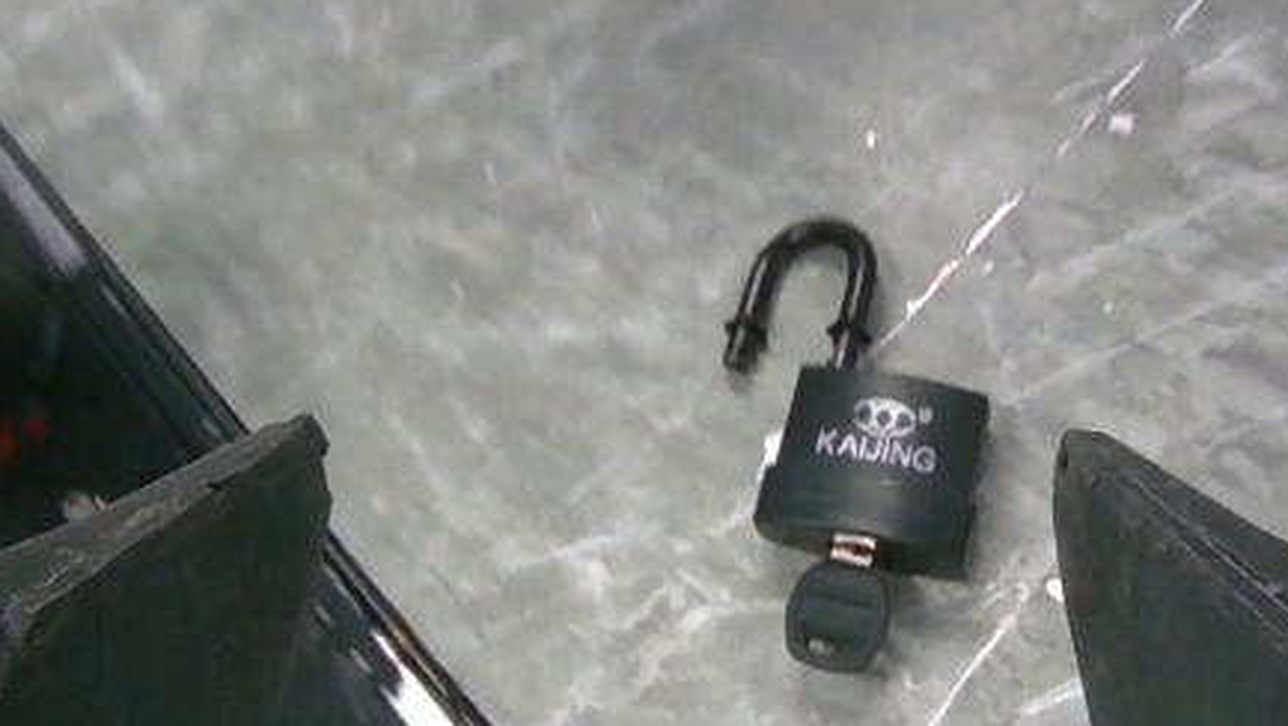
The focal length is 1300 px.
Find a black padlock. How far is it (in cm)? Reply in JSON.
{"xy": [864, 501], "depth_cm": 33.0}
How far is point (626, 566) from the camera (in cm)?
37.2
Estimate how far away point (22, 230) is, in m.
0.490
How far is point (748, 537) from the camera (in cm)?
36.5
